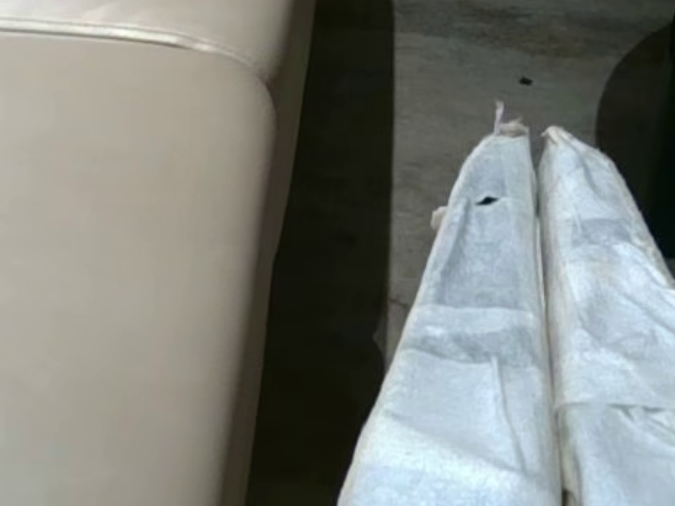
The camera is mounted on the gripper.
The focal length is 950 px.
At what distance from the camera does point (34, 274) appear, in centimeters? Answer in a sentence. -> Point (34, 274) sits 42.0 cm from the camera.
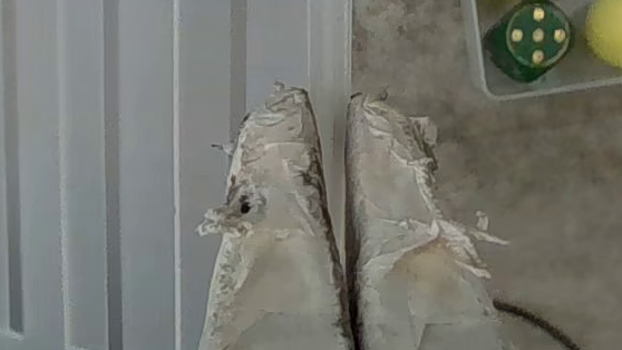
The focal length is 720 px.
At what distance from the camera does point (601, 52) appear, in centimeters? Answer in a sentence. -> Point (601, 52) sits 55.3 cm from the camera.
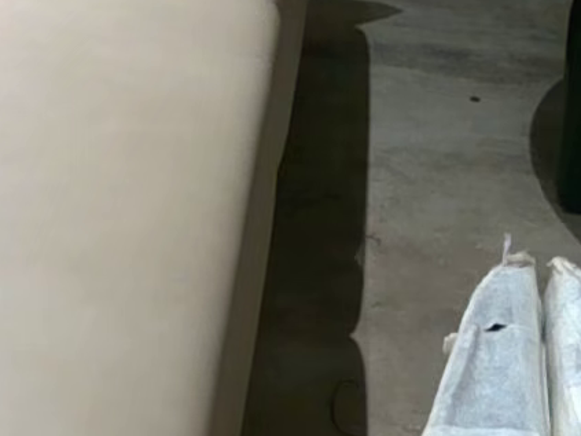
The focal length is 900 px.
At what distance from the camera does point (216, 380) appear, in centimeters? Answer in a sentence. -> Point (216, 380) sits 45.3 cm from the camera.
